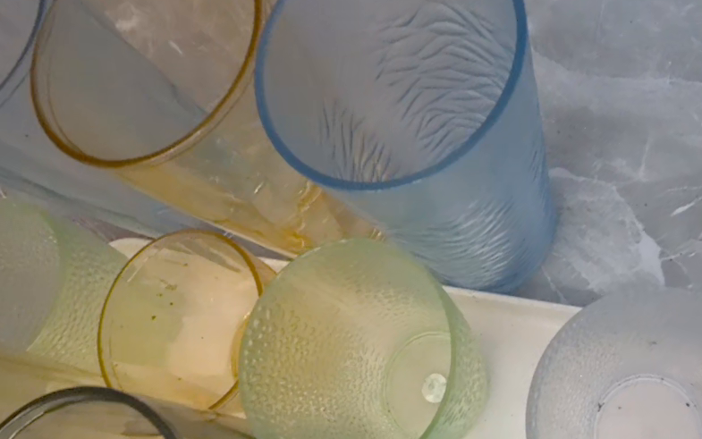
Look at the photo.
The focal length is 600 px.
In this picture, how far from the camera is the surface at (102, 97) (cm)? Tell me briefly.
The surface at (102, 97) has a depth from the camera of 25.0cm.

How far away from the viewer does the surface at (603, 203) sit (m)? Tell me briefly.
The z-distance from the camera to the surface at (603, 203) is 0.283m.

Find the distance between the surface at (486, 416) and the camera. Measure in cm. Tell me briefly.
The distance from the camera to the surface at (486, 416) is 26.9cm.

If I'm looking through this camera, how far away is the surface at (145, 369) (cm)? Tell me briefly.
The surface at (145, 369) lies at roughly 28.4cm from the camera.

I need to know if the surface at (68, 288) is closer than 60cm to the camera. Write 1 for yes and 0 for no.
1

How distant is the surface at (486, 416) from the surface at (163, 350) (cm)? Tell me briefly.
The segment joining the surface at (163, 350) and the surface at (486, 416) has a length of 14.6cm.

